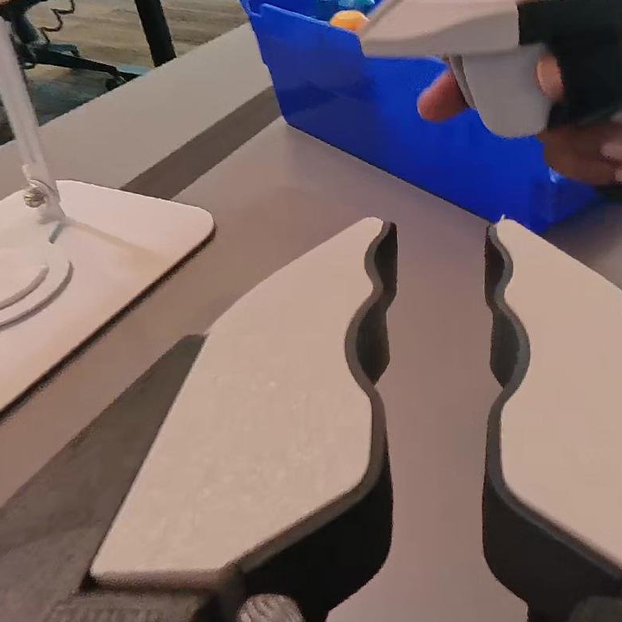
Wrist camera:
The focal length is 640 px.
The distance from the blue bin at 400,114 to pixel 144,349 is 209 mm.
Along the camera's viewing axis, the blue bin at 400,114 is 405 mm out.
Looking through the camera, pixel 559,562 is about 65 mm away.
